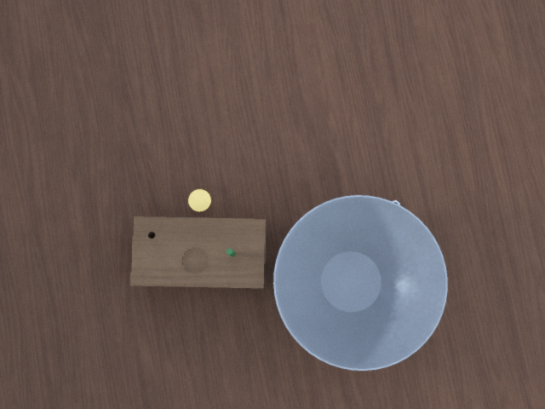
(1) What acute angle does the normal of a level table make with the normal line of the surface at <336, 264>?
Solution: 0°.
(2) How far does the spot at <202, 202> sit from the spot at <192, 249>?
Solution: 3in.
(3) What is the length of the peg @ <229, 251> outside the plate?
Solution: 2in.
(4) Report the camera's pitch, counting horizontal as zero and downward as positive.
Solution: 83°.
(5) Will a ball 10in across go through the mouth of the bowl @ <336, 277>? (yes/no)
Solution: No.
